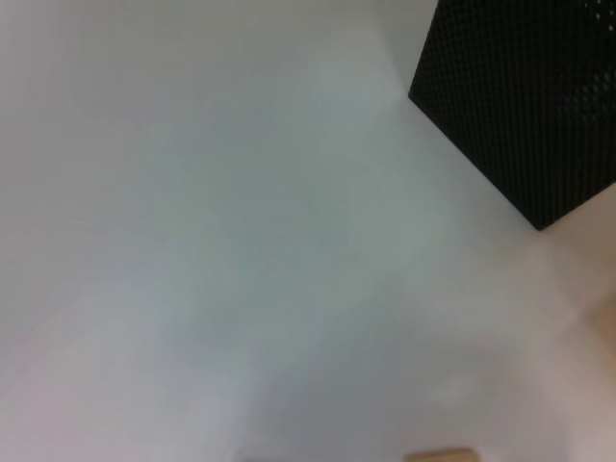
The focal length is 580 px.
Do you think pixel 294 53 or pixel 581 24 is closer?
pixel 581 24

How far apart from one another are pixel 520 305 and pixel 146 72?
0.537ft

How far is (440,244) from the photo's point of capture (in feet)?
0.688

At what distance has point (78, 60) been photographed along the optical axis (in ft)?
0.750

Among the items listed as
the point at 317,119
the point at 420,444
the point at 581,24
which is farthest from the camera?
the point at 317,119

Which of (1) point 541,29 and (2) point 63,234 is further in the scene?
(2) point 63,234

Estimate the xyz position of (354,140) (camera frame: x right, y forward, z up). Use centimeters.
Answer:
(1.5, 22.0, 3.5)

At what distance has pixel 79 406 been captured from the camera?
0.196 meters

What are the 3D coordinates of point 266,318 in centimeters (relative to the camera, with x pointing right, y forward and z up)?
(-1.7, 20.3, -3.0)

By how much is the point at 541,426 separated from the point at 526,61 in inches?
4.65

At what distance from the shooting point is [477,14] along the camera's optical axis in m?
0.156

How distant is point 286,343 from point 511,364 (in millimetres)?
77

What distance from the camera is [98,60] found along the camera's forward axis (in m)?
0.229

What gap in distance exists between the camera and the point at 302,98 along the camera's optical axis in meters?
0.224

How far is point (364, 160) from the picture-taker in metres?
0.218

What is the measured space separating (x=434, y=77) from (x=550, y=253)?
0.246 ft

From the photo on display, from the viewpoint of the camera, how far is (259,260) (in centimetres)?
20.8

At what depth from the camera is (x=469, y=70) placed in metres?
0.177

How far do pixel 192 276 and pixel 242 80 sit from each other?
3.10 inches

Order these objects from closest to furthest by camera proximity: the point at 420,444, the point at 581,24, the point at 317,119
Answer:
1. the point at 581,24
2. the point at 420,444
3. the point at 317,119

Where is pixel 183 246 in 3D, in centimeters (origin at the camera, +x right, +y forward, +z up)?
(-4.7, 21.0, -0.5)

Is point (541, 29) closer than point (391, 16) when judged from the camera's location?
Yes

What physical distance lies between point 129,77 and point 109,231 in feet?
0.202
